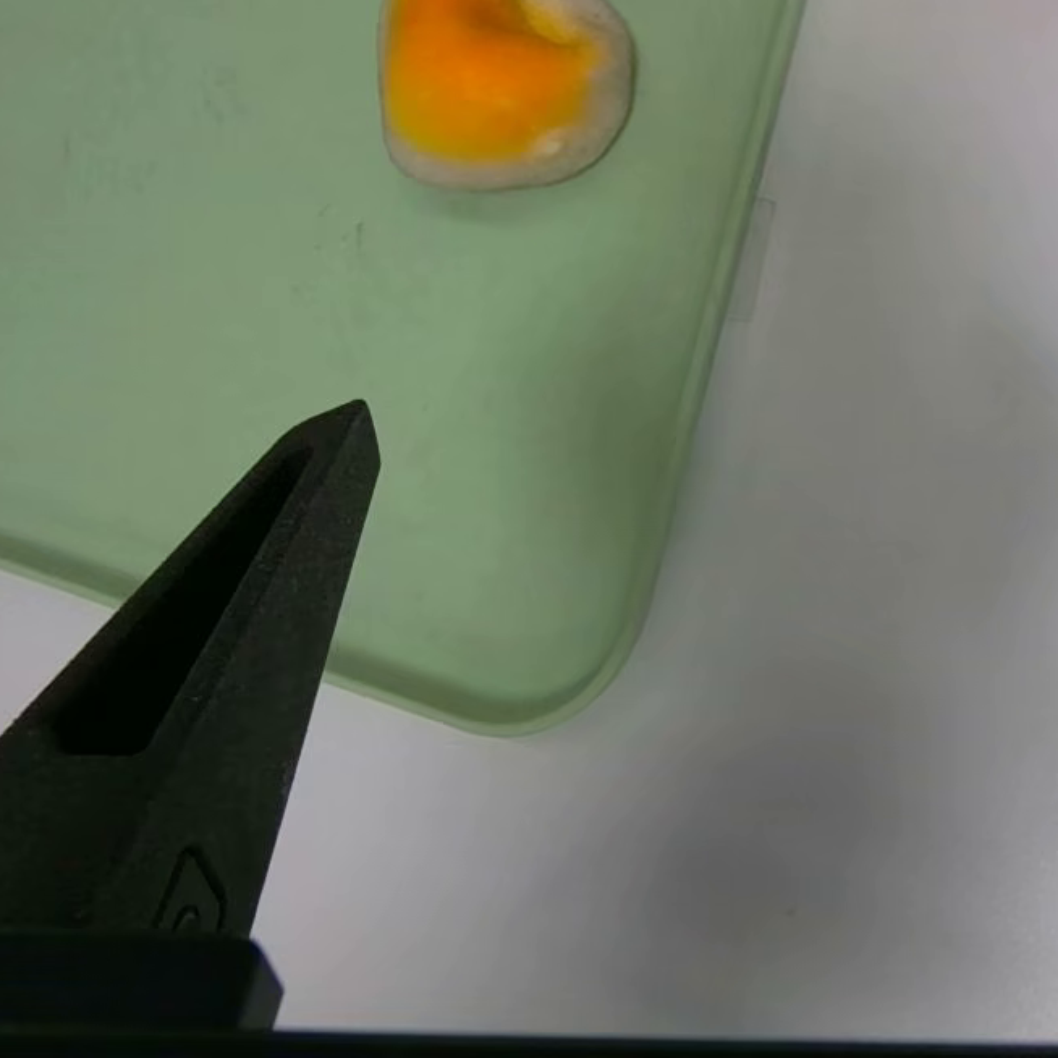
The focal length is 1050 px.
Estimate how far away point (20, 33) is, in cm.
33.0
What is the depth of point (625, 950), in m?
0.240
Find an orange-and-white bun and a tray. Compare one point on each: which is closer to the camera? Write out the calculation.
Orange-and-white bun: at (507, 44), depth ≈ 23.6 cm
Tray: at (47, 246), depth ≈ 31.6 cm
Compare the depths: 23.6 < 31.6
Closer to the camera: orange-and-white bun
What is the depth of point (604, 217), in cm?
26.4
